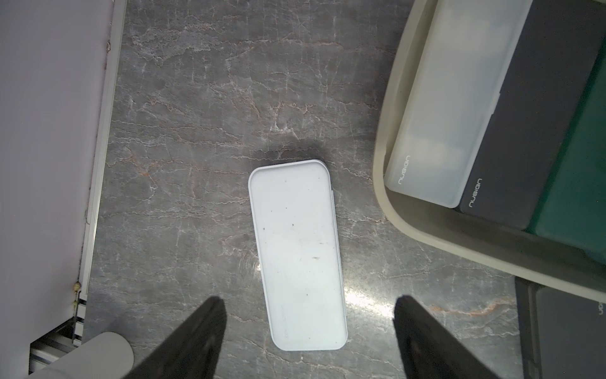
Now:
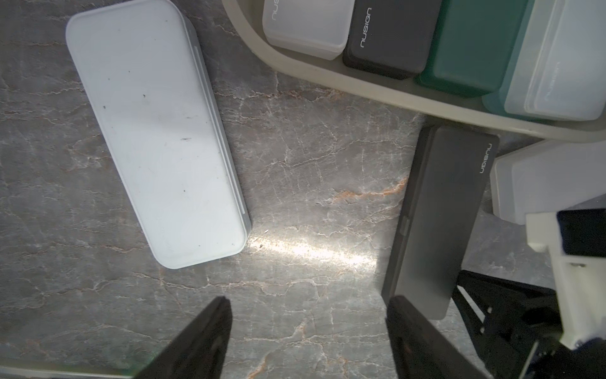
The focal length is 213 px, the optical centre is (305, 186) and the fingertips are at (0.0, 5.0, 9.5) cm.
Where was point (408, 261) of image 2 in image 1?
out of view
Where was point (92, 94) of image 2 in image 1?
[258, 219]
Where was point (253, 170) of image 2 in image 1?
[354, 276]
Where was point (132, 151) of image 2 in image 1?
[275, 260]
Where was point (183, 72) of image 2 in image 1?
[323, 212]
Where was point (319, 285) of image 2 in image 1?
out of view
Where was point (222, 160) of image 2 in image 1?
[339, 276]
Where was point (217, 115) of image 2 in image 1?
[337, 236]
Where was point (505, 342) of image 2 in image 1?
out of view
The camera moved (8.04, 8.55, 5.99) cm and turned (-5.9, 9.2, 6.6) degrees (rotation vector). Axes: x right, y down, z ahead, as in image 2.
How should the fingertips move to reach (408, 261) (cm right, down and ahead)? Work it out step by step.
Match in image 1: out of view, so can't triangulate
Depth ≈ 22.5 cm
Right of the camera ≈ 11.0 cm
Down from the camera ≈ 7.3 cm
From the fingertips = (right, down, depth) - fingertips = (11.0, 7.3, 22.5) - (0.0, 5.0, 9.5) = (11.0, 2.3, 13.0) cm
Between the fingers? no
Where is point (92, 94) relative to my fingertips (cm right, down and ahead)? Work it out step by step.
Match in image 1: (258, 219)
Lens distortion: small
Corrected for the turn = (258, 219) rotated by (5.9, -9.2, -6.6) degrees = (224, 205)
Shift in x = 224 - 92 = 132 px
Pixels from centre = 224 - 305 = -81 px
Depth = (focal length · move right - pixels from centre · move ahead) / shift = (213 · 8.04 - (-81) · 5.99) / 132 = (1712.52 - (-485.19)) / 132 = 2197.71 / 132 = 16.6 cm
Right of the camera ≈ -16.6 cm
Down from the camera ≈ -6.8 cm
From the fingertips = (right, down, depth) - fingertips = (-16.6, -6.8, 16.6) - (0.0, 5.0, 9.5) = (-16.6, -11.8, 7.1) cm
Between the fingers? no
